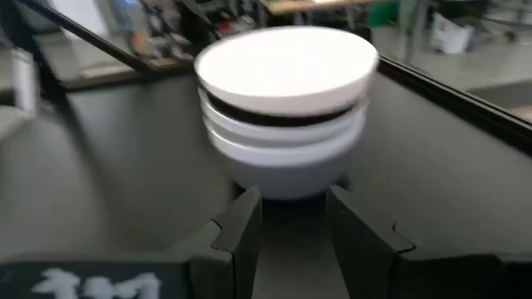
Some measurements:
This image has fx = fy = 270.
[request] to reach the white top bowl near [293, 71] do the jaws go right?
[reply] yes
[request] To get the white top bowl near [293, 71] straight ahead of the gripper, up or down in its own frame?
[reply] up
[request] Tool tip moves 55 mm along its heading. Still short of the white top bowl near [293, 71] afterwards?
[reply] yes
